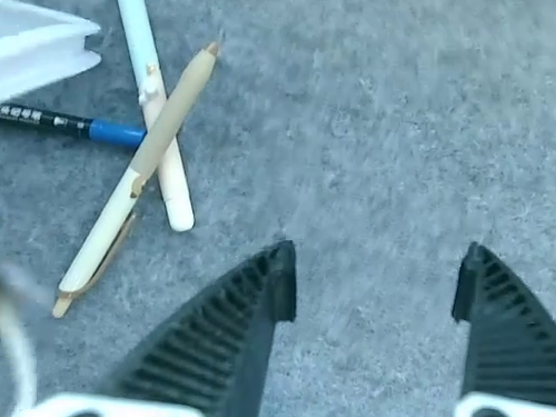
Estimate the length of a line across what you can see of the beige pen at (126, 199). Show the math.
True size ≈ 14.5 cm
Edges: (58, 317), (216, 45)
Apparent size = √((216 - 58)² + (317 - 45)²) = 315 px
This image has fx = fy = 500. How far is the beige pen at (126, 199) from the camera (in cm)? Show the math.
Distance from the camera = focal length × true size / apparent size = 500 × 14.5 / 315 = 23.0 cm
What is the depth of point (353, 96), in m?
0.251
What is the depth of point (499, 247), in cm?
24.1
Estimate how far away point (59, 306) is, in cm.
23.1
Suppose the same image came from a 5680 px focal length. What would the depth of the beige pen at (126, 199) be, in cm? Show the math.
Distance from the camera = focal length × true size / apparent size = 5680 × 14.5 / 315 = 261.5 cm
